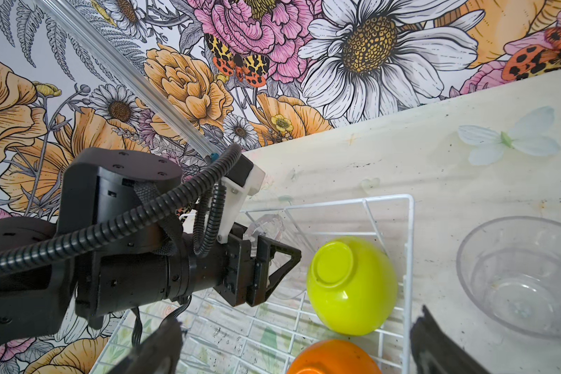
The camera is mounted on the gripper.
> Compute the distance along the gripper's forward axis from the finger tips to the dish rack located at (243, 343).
Approximately 173 millimeters
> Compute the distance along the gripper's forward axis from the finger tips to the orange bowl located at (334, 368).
Approximately 63 millimeters
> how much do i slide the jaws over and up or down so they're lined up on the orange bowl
Right 37 millimeters, then down 139 millimeters
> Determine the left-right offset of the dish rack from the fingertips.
Left 80 millimeters
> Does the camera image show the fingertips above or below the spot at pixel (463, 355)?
Above
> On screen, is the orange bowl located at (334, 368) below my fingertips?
Yes
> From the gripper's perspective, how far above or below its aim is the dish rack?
Down 273 millimeters
